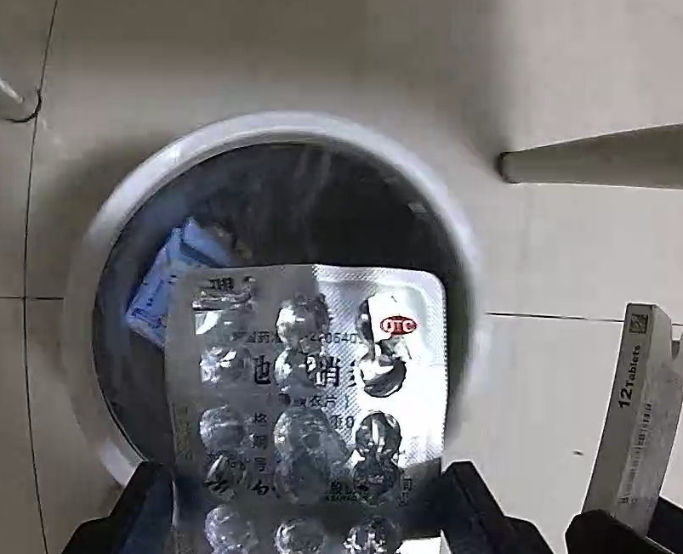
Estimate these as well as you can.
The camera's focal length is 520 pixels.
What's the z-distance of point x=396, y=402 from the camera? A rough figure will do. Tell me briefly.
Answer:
It's roughly 12 centimetres from the lens.
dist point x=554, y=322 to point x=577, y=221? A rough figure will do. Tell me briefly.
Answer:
~15 centimetres
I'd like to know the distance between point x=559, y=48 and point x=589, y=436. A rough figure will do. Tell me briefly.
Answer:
Straight line: 60 centimetres.
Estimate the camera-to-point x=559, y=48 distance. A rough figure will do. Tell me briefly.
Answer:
Its depth is about 65 centimetres.
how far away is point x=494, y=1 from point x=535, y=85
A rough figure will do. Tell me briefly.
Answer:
Approximately 13 centimetres.
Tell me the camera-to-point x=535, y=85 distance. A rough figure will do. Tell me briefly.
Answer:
It's roughly 64 centimetres from the lens.
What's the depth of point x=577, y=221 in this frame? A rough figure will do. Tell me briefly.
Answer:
Somewhere near 69 centimetres.
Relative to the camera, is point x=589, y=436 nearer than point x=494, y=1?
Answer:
no
